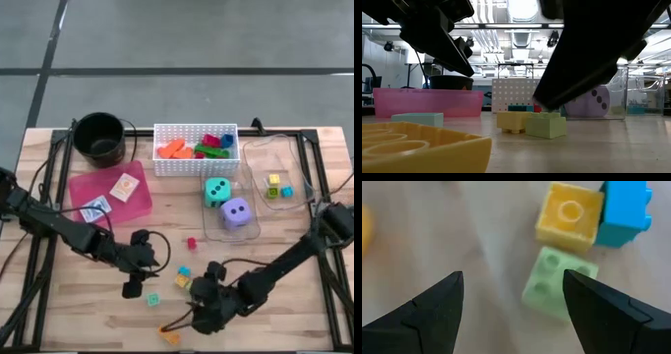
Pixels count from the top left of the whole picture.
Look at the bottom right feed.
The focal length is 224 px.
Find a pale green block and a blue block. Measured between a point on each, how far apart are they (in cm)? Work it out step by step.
Pale green block: pixel (559, 282), depth ≈ 11.6 cm
Blue block: pixel (624, 208), depth ≈ 11.4 cm
Difference across the image ≈ 5.0 cm
Depth difference = 11.6 - 11.4 = 0.2 cm
Distance = sqrt(difference across the image^2 + depth difference^2) = sqrt(5.0^2 + 0.2^2) = 5.0 cm
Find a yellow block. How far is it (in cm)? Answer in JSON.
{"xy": [568, 216], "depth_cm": 12.7}
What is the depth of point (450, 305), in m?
0.084
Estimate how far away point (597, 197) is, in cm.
12.5
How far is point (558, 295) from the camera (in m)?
0.114
